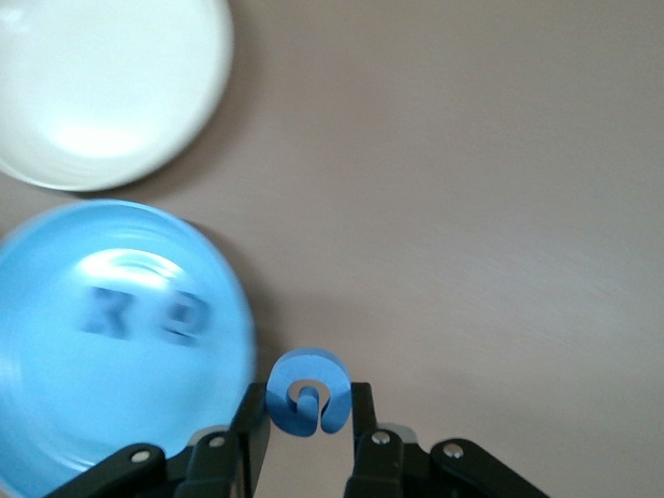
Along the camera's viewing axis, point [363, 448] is 112 mm out.
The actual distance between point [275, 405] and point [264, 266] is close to 142 mm.
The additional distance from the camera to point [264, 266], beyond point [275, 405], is 133 mm.
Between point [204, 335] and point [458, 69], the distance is 247 mm.
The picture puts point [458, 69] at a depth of 283 mm.
